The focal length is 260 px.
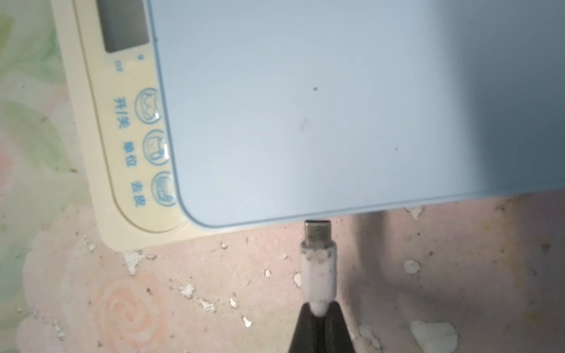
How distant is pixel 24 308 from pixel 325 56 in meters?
0.187

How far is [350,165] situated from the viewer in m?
0.086

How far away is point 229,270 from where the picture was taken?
0.418 ft

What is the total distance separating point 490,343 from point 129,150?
6.91 inches

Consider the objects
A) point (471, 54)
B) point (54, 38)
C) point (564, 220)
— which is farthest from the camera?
point (54, 38)

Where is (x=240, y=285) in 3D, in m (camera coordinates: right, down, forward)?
(-0.018, 0.046, 0.127)

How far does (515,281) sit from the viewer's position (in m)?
0.099

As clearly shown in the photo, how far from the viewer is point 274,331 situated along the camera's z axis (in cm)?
12.6

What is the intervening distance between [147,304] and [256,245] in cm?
6.1

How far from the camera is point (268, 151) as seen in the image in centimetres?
8.6

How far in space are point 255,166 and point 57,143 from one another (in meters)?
0.110

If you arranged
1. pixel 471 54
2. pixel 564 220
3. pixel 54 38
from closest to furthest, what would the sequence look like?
1. pixel 471 54
2. pixel 564 220
3. pixel 54 38

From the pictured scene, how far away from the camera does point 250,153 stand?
0.088 m

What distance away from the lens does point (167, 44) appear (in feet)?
0.308

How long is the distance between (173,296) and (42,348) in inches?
3.05

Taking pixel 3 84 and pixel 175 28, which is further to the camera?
pixel 3 84

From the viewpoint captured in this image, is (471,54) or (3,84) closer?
(471,54)

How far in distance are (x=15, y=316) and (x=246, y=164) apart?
155 millimetres

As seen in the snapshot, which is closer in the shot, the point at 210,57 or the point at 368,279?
the point at 210,57

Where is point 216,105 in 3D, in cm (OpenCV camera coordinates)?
(-2.1, -2.2, 9.0)

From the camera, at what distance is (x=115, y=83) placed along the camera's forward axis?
0.129 meters

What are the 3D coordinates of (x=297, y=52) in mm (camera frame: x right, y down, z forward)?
(5, -36, 80)

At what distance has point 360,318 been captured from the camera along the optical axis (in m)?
0.116
